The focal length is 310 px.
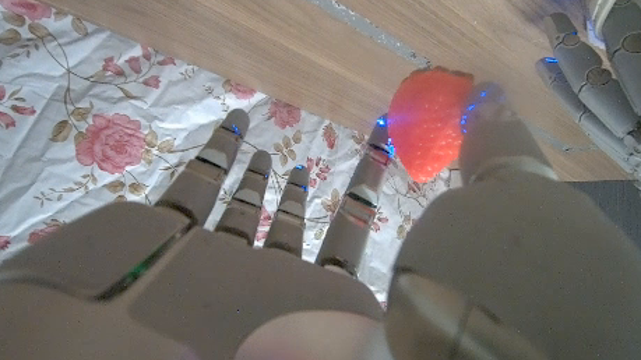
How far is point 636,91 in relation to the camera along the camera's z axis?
19.1 cm

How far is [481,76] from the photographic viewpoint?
1.227 feet

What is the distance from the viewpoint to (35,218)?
1.261ft

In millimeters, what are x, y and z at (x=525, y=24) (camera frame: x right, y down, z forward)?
(183, -129, 284)

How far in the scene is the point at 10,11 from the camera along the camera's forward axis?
1.247 feet

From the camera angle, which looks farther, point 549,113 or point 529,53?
point 549,113

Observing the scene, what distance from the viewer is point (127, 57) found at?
0.445 metres

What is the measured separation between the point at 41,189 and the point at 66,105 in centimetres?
10.6

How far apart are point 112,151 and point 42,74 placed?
11.9 cm

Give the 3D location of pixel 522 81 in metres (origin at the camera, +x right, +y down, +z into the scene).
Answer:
(0.236, -0.106, 0.371)

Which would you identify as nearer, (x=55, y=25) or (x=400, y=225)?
(x=55, y=25)

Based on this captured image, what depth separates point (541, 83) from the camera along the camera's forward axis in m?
0.367

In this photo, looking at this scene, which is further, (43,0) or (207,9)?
(43,0)

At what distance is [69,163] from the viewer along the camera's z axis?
1.327 ft

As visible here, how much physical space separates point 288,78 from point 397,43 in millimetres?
186

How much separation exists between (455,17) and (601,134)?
0.146 metres

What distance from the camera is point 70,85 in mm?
411

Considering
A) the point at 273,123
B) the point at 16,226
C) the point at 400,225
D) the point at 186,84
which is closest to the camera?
the point at 16,226

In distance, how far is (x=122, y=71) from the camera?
44.1 centimetres

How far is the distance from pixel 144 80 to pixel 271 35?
0.219m

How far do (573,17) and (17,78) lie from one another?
0.605 metres

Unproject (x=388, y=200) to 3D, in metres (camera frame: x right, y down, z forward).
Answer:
(0.139, 0.038, 0.647)

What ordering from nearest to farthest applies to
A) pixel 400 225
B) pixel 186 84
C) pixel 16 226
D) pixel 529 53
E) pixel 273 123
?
pixel 529 53 → pixel 16 226 → pixel 186 84 → pixel 273 123 → pixel 400 225
